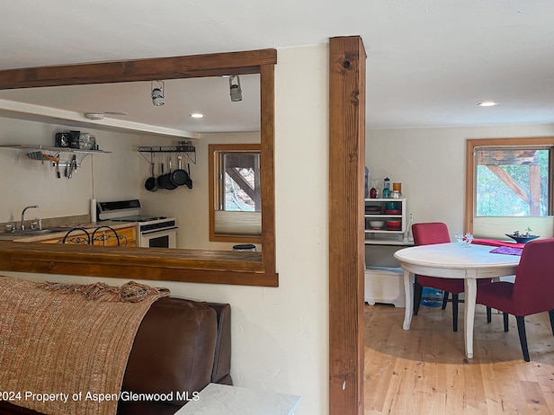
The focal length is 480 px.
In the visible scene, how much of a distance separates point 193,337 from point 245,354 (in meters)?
0.40

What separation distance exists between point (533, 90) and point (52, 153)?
14.5 ft

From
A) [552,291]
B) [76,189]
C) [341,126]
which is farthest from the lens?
[76,189]

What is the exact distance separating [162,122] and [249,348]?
3.45 metres

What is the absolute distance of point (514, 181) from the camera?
5532mm

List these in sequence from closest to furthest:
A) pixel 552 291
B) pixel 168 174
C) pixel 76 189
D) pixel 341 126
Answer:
pixel 341 126 < pixel 552 291 < pixel 76 189 < pixel 168 174

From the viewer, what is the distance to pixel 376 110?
14.0ft

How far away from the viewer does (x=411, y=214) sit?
5.83 meters

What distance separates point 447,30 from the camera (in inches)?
77.0

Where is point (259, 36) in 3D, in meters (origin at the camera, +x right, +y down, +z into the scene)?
(-0.07, -0.71, 2.01)

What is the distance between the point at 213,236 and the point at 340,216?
4629 millimetres

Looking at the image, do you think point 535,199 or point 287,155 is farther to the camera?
point 535,199

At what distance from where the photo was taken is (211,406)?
70.5 inches

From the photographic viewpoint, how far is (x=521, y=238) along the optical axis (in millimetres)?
4964

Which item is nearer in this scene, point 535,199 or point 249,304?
point 249,304

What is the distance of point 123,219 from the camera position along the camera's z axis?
6001mm

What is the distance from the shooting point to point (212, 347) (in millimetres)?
2088

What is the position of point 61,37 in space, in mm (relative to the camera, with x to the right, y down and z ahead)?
(-911, -720, 2036)

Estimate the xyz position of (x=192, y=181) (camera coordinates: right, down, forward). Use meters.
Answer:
(-1.15, -0.35, 6.52)

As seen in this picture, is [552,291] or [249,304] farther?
[552,291]

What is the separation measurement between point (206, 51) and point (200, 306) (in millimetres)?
1165

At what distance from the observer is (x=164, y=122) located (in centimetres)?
517

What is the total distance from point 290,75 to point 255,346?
126 cm
